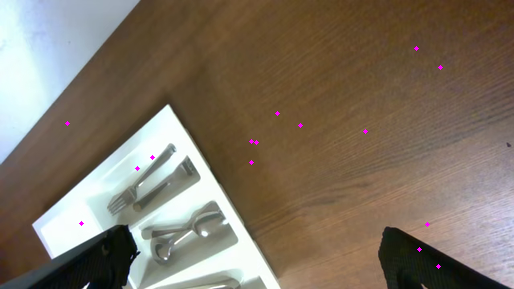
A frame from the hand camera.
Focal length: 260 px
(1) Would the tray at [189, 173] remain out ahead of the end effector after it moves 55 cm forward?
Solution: No
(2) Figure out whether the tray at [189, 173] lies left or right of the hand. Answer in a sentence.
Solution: Relative to the end effector, the tray at [189, 173] falls on the left.
